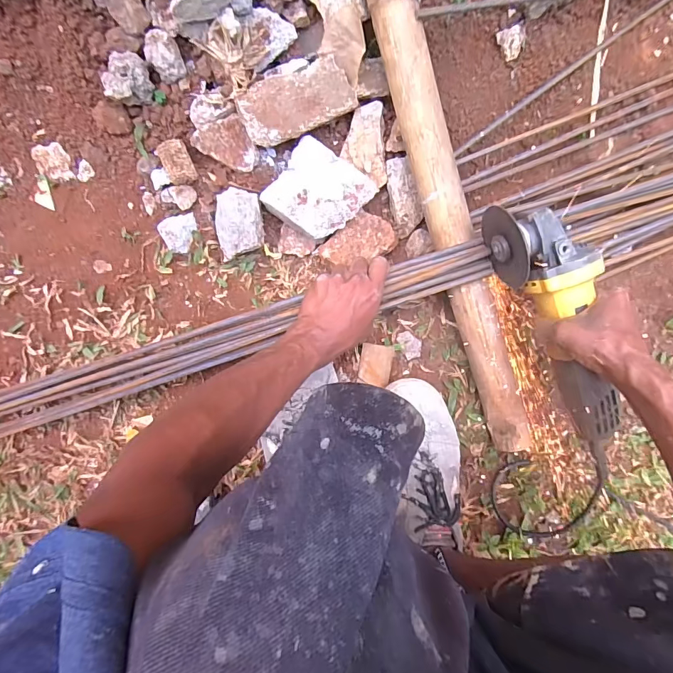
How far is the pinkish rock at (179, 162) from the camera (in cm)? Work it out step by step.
Opposite edges: (165, 140), (190, 184)
Real span ≈ 6.1 cm
Apparent span = √((190 - 165)² + (184 - 140)²) = 51 px
Focal length ≈ 400 px
Distance from the camera = focal length × real span / apparent span = 400 × 6.1 / 51 = 47.8 cm
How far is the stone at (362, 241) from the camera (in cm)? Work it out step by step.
Opposite edges: (334, 265), (387, 220)
Real span ≈ 8.8 cm
Apparent span = √((387 - 334)² + (265 - 220)²) = 70 px
Distance from the camera = focal length × real span / apparent span = 400 × 8.8 / 70 = 50.3 cm
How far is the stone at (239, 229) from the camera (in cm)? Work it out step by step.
Opposite edges: (231, 187), (231, 260)
Real span ≈ 8.9 cm
Apparent span = 260 - 187 = 73 px
Distance from the camera = focal length × real span / apparent span = 400 × 8.9 / 73 = 48.8 cm
